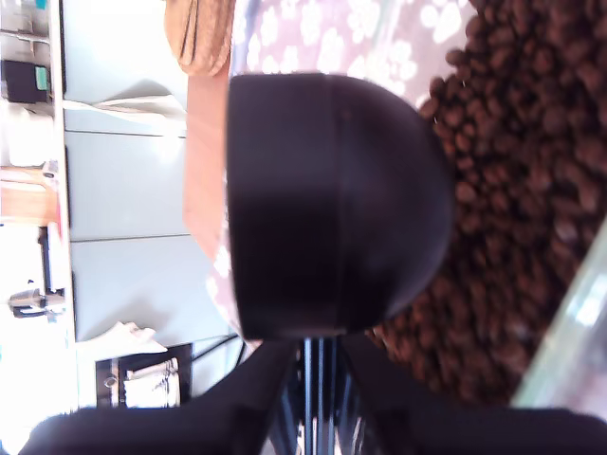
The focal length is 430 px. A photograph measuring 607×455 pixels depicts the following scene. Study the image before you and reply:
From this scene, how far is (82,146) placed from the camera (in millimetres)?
1942

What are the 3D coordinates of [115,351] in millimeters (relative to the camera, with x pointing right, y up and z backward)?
(-1109, -691, -2458)

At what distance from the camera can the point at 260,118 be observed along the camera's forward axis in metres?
0.06

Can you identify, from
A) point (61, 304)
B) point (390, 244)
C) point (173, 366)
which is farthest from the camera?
point (173, 366)

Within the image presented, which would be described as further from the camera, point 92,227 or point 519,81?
point 92,227

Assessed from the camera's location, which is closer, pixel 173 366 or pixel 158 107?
pixel 158 107

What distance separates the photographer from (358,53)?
0.918 feet

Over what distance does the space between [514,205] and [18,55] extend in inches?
87.53

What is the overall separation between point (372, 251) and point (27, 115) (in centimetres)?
219.4

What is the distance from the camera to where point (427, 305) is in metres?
0.19

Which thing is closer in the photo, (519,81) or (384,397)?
(384,397)

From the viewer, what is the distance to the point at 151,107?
76.98 inches

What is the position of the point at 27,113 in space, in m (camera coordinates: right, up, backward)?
(-1.199, 0.495, -1.824)

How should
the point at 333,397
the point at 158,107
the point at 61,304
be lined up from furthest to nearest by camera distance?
1. the point at 61,304
2. the point at 158,107
3. the point at 333,397

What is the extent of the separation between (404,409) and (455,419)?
0.02 meters

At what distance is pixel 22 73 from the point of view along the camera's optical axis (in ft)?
5.94

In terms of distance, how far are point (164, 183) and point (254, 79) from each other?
222.0 centimetres

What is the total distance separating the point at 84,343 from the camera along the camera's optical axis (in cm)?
236.3

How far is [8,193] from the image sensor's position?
198.2 centimetres

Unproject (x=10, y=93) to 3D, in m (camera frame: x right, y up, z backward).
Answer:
(-1.265, 0.578, -1.816)

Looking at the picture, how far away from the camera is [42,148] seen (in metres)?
1.90

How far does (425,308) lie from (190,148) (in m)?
0.52

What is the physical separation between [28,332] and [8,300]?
0.21 metres
